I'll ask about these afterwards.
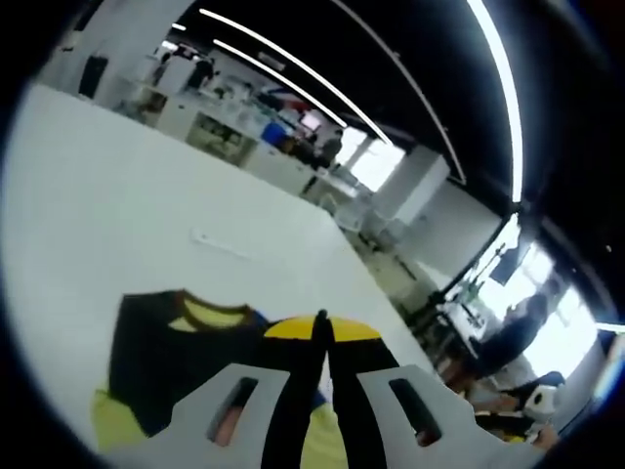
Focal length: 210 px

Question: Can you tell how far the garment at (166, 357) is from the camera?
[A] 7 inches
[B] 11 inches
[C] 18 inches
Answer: A

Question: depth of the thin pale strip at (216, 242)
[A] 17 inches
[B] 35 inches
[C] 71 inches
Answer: A

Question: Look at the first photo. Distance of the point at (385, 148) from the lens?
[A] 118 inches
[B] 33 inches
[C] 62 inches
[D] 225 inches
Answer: D

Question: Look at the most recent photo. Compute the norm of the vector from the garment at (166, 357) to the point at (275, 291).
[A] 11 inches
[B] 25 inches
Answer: A

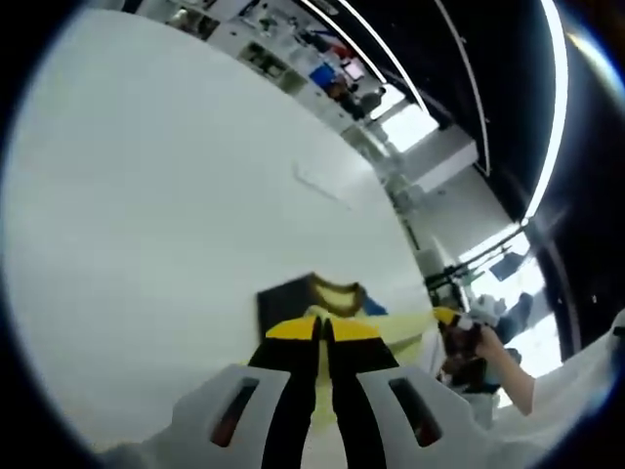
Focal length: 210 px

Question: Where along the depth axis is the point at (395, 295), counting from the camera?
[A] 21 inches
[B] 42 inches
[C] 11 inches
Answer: A

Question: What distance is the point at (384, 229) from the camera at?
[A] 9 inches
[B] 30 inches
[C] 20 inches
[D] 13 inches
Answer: B

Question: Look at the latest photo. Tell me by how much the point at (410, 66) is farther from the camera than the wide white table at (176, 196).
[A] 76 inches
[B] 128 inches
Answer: B

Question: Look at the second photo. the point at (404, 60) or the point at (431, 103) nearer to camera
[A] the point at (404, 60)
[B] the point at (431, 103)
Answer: A

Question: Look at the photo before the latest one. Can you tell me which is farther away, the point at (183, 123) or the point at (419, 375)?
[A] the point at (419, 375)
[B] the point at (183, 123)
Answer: B

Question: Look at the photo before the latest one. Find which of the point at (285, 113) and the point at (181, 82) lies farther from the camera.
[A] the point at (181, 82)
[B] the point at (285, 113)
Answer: B

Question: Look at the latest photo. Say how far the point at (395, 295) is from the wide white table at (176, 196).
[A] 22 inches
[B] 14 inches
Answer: A

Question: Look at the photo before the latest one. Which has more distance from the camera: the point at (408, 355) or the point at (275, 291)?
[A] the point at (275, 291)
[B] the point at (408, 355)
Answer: B

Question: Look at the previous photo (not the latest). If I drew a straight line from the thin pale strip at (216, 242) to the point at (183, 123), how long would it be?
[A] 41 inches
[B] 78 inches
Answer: B

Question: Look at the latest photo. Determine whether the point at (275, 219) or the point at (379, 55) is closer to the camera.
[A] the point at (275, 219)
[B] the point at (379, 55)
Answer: A

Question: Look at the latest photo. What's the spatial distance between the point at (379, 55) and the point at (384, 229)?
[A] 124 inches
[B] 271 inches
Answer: B

